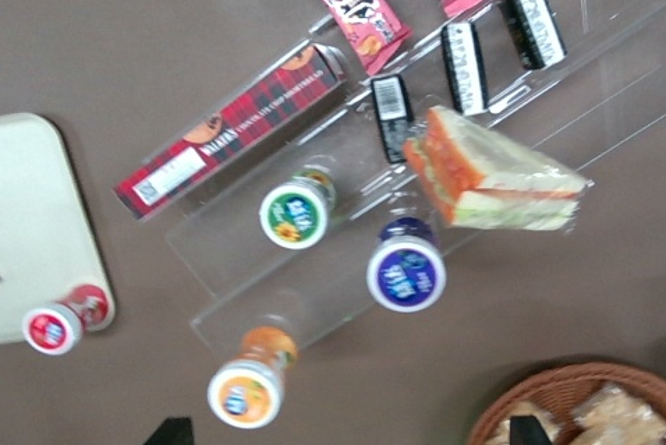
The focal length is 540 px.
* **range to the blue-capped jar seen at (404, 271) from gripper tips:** 0.235 meters
